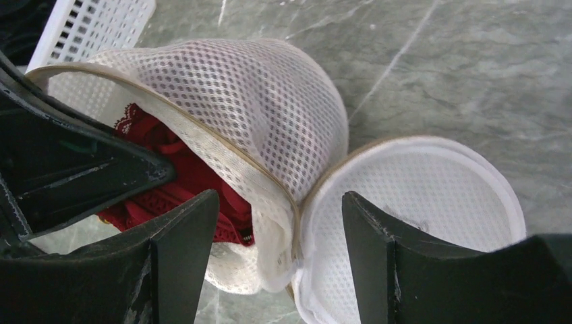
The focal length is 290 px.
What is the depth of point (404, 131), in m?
0.236
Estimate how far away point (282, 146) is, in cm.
18.2
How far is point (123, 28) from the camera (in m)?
0.314
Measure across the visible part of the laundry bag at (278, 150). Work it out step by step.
Real size: about 16.5 cm
Endpoints: (205, 278), (324, 73)
Apparent size = sqrt((324 - 205)^2 + (278 - 73)^2) = 237 px
